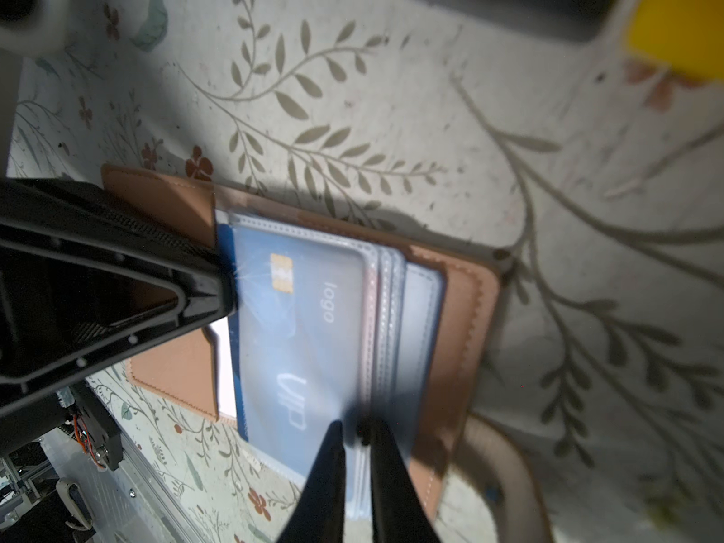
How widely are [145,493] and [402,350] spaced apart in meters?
0.36

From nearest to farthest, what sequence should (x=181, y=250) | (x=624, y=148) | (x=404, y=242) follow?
(x=624, y=148), (x=404, y=242), (x=181, y=250)

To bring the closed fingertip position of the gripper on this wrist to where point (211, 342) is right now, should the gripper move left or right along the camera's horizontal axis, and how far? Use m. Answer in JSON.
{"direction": "left", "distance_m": 0.062}

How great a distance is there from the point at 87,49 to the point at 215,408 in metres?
0.16

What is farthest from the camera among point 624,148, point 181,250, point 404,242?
point 181,250

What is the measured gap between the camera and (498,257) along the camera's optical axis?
69 millimetres

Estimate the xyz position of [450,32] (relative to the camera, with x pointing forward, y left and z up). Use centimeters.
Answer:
(6.1, -1.8, 4.5)

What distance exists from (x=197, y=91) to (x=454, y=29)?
0.289 ft

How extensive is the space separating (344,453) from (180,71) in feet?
0.42

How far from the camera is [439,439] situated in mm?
89

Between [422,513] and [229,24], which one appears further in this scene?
[229,24]

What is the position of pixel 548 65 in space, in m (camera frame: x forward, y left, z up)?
(0.055, -0.034, 0.035)

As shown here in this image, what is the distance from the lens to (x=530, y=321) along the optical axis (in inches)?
2.72

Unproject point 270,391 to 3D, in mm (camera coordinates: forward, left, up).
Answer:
(114, 34, -42)

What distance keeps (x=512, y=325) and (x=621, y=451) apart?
0.03 metres

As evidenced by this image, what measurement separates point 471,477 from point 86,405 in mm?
370

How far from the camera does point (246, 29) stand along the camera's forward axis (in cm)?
8.6

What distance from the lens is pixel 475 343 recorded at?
2.99 inches

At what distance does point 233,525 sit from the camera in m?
0.20

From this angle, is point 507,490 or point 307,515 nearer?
point 307,515

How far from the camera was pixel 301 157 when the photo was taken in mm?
89

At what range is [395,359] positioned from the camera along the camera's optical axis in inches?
3.38

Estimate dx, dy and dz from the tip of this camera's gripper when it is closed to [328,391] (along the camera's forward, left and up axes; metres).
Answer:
(0.004, 0.011, 0.013)

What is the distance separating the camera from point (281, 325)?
103mm

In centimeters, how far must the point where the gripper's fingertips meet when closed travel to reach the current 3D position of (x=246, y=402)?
5.4

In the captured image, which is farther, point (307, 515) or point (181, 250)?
point (181, 250)

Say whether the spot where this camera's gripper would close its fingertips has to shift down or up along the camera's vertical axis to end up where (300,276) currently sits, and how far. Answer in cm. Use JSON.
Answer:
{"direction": "up", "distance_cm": 4.8}
